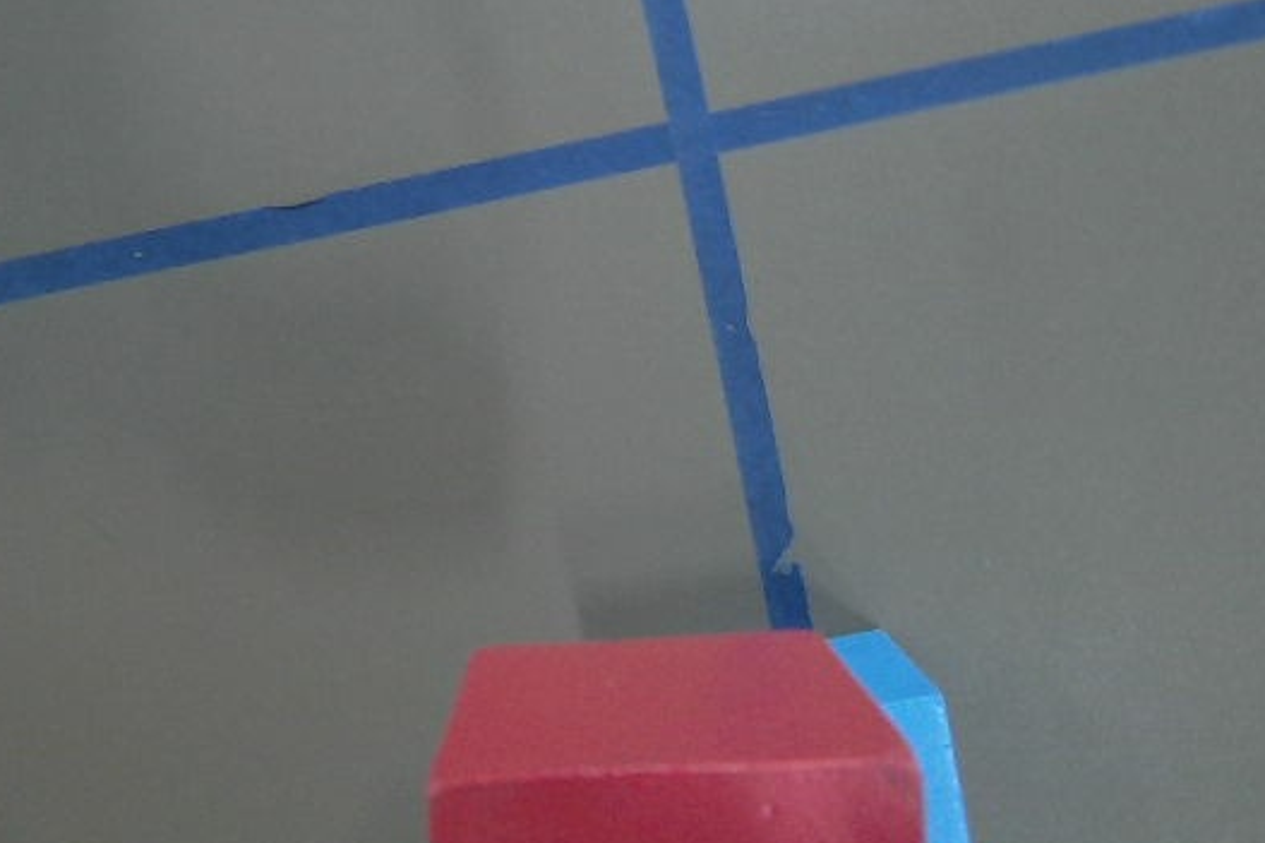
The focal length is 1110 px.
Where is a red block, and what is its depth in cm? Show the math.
Pixel: (666, 774)
Endpoints: (433, 774), (918, 774)
Size in the image = 918 - 433 = 485 px
Physical size ~ 5.2 cm
Depth = focal length * physical size / size in the image = 1110 * 5.2 / 485 = 11.9 cm
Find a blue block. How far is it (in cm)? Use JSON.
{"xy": [910, 700], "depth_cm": 22.0}
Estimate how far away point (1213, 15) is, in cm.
26.5
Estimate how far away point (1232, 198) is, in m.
0.265
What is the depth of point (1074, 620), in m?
0.267
